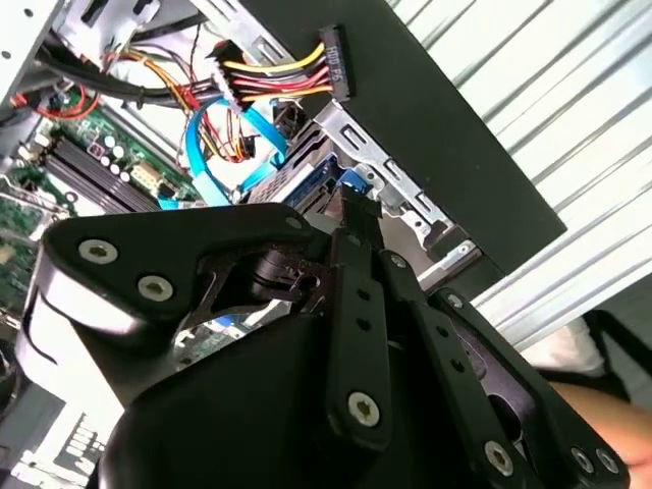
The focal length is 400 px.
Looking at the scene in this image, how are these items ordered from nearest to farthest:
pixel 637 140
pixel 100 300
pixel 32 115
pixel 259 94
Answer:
pixel 100 300, pixel 259 94, pixel 32 115, pixel 637 140

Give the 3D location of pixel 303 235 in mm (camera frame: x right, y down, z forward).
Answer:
(-6, -2, 113)

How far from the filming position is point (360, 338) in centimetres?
7.9

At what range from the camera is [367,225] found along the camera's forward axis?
0.470 ft

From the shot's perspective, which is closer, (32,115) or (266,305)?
(266,305)

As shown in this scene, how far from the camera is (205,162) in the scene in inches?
6.26

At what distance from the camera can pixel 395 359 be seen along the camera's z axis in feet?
0.299

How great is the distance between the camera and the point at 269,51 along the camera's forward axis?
15.1 cm

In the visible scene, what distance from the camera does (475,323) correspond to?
115 mm

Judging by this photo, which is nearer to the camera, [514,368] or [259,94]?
[514,368]

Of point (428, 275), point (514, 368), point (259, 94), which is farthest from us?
point (428, 275)

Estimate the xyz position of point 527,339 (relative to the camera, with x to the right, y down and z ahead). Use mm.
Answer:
(230, 111, 455)

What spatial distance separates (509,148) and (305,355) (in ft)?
1.082

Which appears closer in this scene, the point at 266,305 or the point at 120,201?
the point at 266,305

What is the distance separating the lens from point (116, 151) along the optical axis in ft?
1.024

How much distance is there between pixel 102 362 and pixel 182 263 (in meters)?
0.022

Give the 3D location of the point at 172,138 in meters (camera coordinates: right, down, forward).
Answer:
(-0.123, -0.085, 0.326)

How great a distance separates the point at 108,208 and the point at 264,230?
0.289 meters

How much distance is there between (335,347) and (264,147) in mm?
270

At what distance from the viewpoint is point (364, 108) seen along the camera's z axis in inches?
6.22

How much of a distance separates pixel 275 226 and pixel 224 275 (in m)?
0.019

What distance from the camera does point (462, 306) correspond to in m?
0.121

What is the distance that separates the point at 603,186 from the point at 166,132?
385mm
